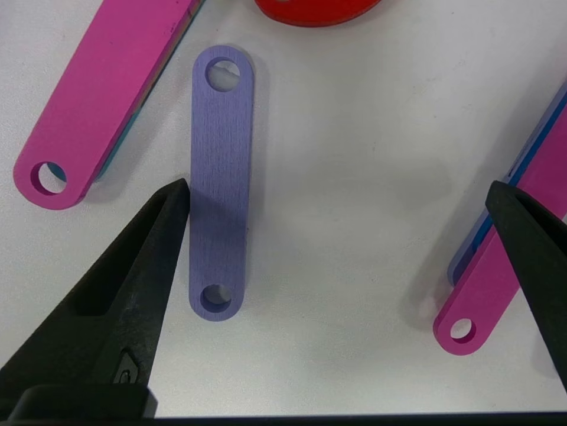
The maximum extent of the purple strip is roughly 88 millimetres.
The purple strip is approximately 18 millimetres in width.
